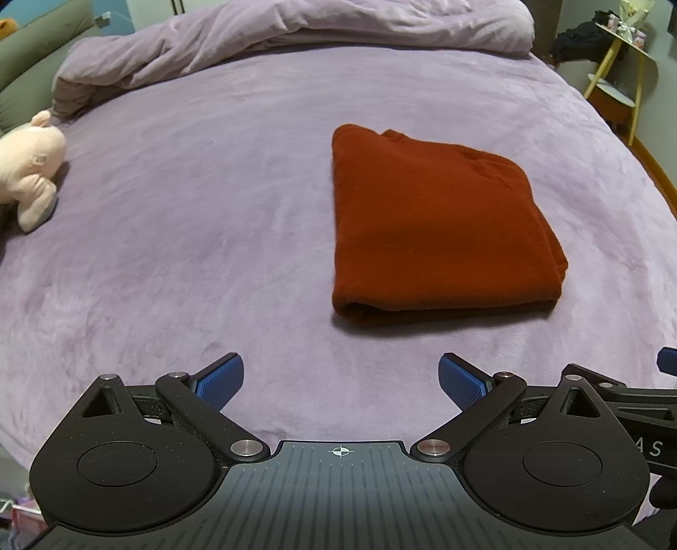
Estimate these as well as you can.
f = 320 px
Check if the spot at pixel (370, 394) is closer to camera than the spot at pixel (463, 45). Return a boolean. true
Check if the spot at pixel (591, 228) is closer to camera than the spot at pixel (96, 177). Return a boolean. true
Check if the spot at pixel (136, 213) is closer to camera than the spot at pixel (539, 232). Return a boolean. false
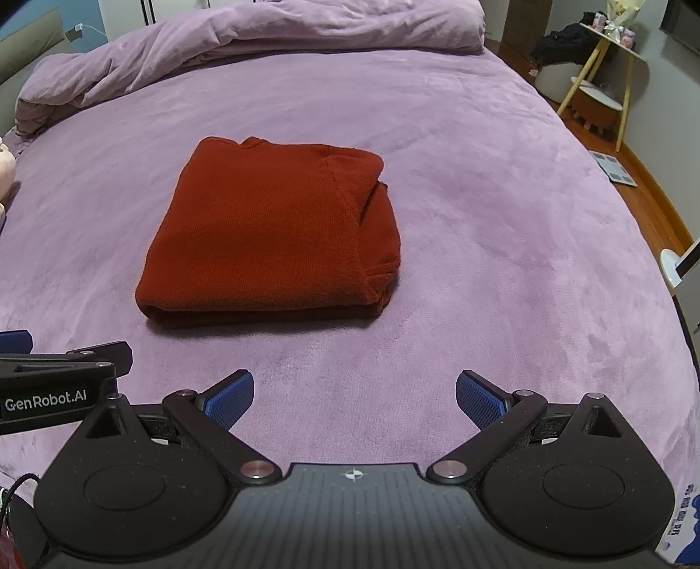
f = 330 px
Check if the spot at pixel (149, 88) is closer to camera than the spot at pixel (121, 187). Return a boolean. false
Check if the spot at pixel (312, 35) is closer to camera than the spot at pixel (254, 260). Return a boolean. false
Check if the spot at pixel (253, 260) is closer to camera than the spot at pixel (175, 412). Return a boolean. false
